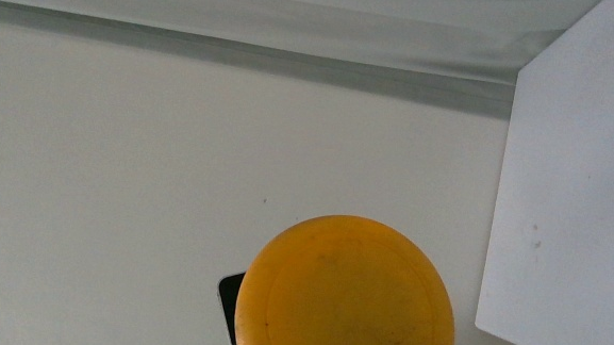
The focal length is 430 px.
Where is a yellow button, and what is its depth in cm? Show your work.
Position in the image: (345, 317)
Edge pixels: (235, 327), (452, 327)
Apparent span = 452 - 235 = 217 px
True span ≈ 3.5 cm
Depth = focal length · true span / apparent span = 430 · 3.5 / 217 = 6.9 cm
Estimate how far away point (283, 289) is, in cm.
6.8
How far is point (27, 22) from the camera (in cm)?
81.3
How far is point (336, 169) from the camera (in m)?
0.775
